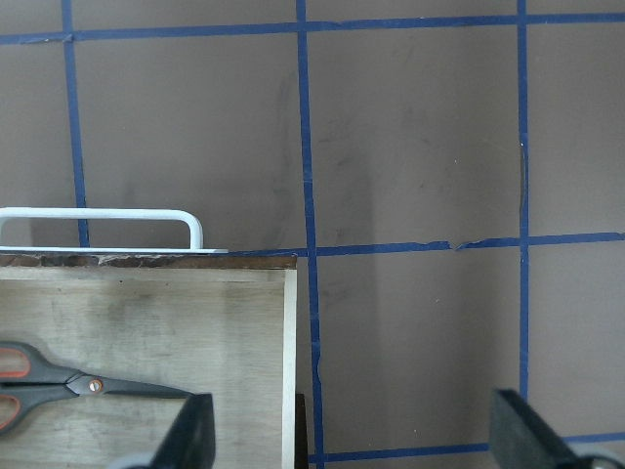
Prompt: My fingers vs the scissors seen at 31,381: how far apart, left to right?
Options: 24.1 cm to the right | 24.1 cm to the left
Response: 24.1 cm to the left

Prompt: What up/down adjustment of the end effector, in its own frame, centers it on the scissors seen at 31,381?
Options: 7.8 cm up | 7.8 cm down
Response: 7.8 cm down

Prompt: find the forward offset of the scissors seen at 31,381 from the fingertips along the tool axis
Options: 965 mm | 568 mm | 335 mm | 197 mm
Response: 197 mm

